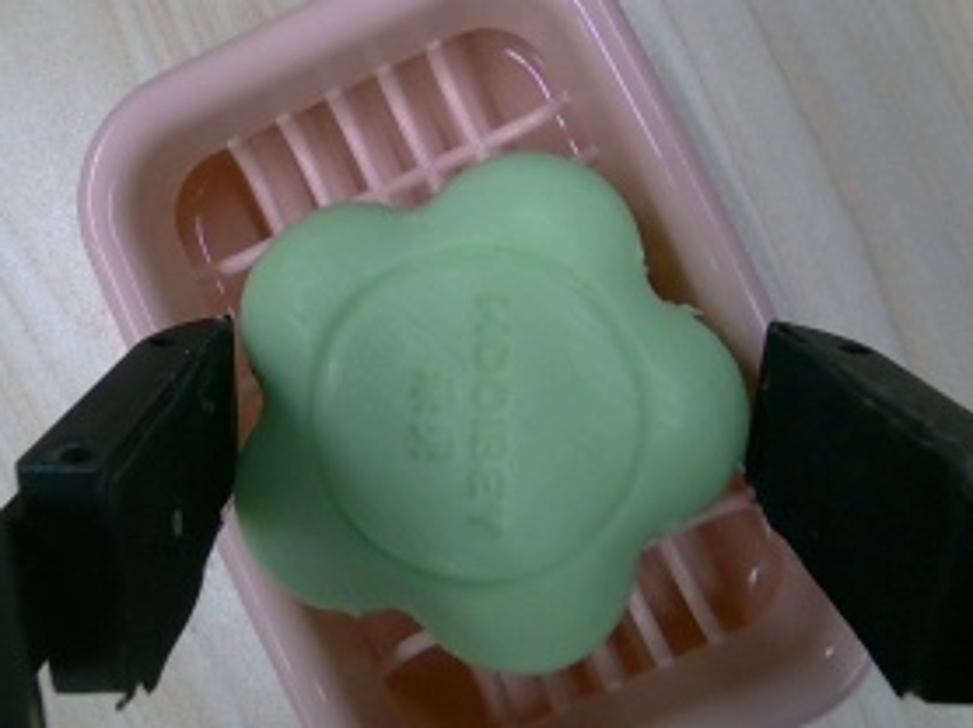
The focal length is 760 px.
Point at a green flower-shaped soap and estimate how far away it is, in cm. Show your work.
Position in the image: (505, 418)
Edge pixels: (275, 248), (641, 541)
Apparent span = sqrt((641 - 275)**2 + (541 - 248)**2) = 469 px
Physical span ~ 5.4 cm
Distance = focal length * physical span / apparent span = 760 * 5.4 / 469 = 8.8 cm
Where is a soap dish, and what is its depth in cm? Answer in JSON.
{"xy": [463, 61], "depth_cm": 13.3}
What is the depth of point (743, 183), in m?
0.137
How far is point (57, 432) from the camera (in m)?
0.067
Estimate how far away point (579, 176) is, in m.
0.079
